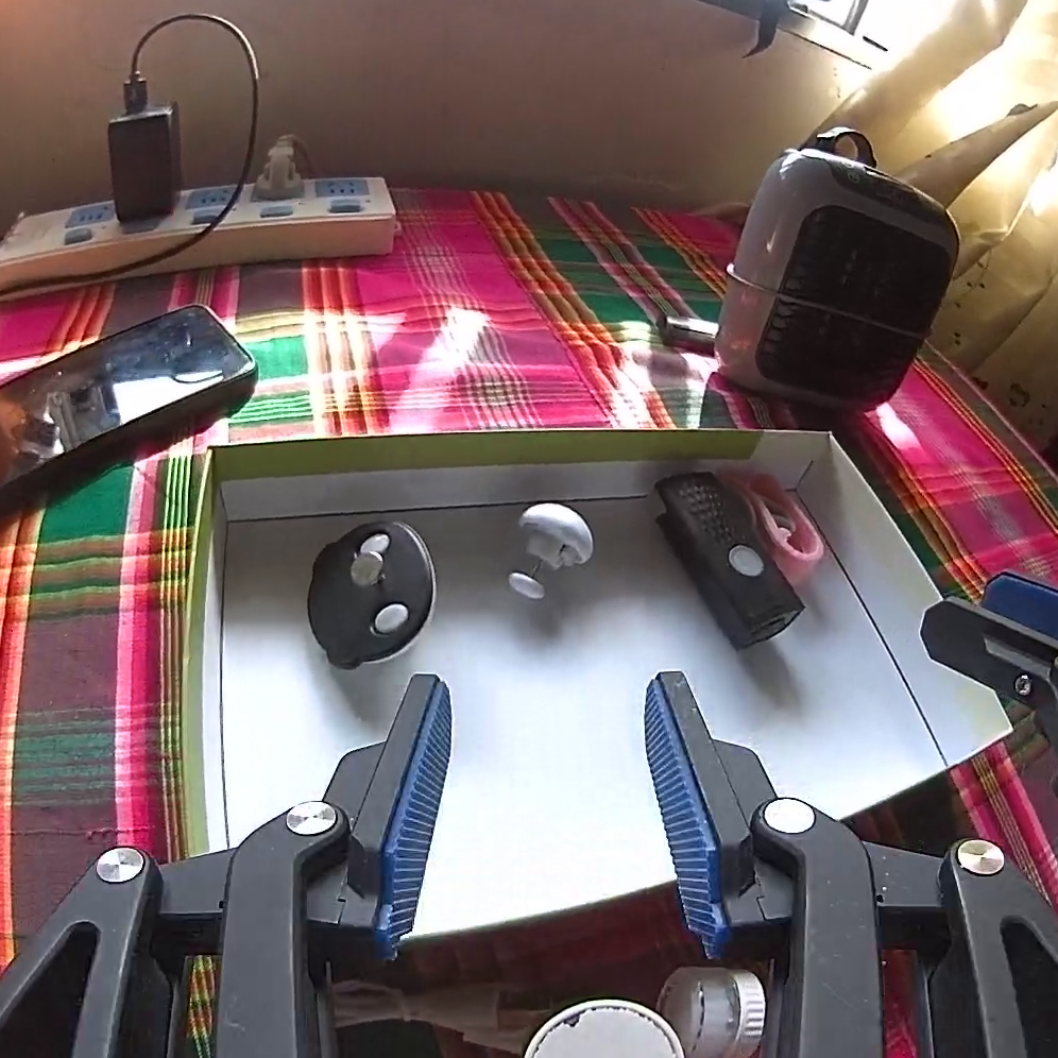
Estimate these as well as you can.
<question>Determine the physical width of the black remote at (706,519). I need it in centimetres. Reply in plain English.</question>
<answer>Measured across, the black remote at (706,519) comes to 3.0 centimetres.</answer>
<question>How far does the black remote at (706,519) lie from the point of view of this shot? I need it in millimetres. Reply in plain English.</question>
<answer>The black remote at (706,519) is at a depth of 225 millimetres.</answer>
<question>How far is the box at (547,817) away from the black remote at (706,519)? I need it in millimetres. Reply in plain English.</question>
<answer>The box at (547,817) and the black remote at (706,519) sit about 115 millimetres from each other.</answer>
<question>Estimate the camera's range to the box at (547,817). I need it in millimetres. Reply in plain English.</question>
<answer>From the lens, the box at (547,817) is about 167 millimetres away.</answer>
